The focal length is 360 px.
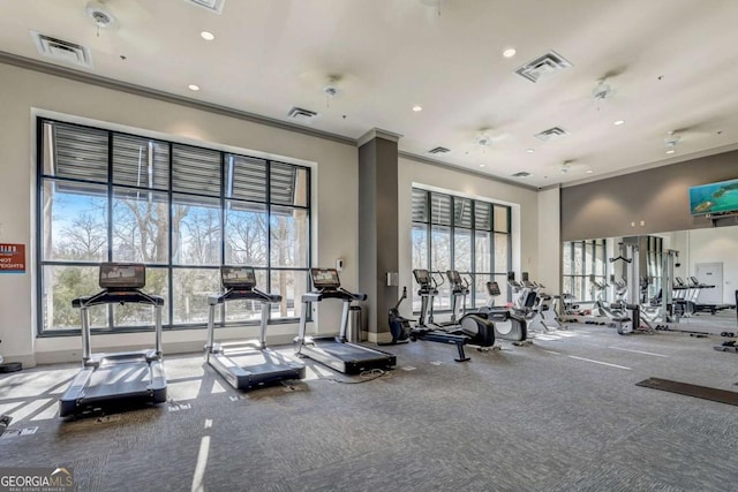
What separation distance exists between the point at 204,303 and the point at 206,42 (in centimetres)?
419

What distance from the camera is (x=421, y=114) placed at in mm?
6898

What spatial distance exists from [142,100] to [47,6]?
1.86 metres

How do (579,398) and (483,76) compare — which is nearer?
(579,398)

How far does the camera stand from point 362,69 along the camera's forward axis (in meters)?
5.38

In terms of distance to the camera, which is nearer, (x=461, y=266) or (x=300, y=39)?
(x=300, y=39)

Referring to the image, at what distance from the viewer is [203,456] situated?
2.67 meters

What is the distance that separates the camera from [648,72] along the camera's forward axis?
5301mm

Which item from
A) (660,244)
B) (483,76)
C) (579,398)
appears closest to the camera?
(579,398)

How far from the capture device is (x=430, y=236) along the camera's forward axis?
9.91 m

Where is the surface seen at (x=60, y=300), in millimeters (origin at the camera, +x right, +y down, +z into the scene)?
(-4651, 817, 5488)

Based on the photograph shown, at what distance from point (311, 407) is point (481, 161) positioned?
26.0 feet

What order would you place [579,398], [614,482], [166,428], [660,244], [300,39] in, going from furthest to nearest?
1. [660,244]
2. [300,39]
3. [579,398]
4. [166,428]
5. [614,482]

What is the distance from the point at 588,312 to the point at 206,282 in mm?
10703

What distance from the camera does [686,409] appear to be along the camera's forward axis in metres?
3.65

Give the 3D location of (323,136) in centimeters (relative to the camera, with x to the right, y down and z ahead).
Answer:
(-97, -233, 773)

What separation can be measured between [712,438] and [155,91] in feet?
26.7

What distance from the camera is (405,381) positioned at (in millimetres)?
4594

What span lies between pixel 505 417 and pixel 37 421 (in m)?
4.30

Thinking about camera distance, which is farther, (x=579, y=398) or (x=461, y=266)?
(x=461, y=266)

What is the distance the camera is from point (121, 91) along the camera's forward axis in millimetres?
5785

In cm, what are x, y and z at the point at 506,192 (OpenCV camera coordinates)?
(429, -165, 1134)

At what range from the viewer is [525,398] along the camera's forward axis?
13.1 ft
